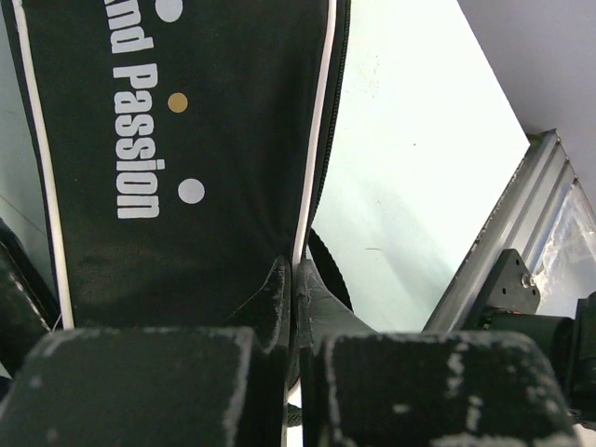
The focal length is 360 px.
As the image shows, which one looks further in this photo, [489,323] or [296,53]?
[489,323]

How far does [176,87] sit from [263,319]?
114 mm

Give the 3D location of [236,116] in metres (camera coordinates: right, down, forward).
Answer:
(-0.029, -0.046, 0.157)

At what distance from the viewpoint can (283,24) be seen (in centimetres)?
15.4

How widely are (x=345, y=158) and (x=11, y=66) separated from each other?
18.7 centimetres

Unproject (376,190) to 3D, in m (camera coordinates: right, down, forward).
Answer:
(0.055, -0.024, 0.268)

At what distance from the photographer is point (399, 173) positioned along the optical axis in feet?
0.943

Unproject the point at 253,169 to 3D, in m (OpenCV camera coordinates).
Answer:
(-0.022, -0.023, 0.159)

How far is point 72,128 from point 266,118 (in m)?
0.081

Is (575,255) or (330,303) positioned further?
(575,255)

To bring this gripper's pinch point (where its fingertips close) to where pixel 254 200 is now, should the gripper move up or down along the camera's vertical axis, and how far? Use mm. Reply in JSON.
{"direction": "up", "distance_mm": 27}

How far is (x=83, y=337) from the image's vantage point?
0.033 meters

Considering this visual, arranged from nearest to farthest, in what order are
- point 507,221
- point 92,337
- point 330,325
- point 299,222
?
point 92,337 → point 330,325 → point 299,222 → point 507,221

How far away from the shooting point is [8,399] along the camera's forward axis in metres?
0.029

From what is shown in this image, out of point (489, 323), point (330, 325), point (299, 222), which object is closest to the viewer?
point (330, 325)

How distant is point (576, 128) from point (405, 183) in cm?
32.3

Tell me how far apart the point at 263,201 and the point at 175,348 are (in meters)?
0.129

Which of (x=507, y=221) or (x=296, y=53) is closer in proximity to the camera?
(x=296, y=53)

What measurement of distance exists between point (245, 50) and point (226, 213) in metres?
0.071

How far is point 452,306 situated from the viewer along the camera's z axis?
30.9cm

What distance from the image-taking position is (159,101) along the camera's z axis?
0.152 meters

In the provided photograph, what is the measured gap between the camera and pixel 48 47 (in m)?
0.145

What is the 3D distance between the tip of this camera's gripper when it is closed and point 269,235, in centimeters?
2.0

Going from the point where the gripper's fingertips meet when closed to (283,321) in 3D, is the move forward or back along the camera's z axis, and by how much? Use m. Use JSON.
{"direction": "back", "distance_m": 0.065}

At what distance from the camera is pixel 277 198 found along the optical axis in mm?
158

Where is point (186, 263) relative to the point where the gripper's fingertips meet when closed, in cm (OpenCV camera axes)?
(-5.0, 0.0, 1.0)

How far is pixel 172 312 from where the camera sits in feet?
0.518
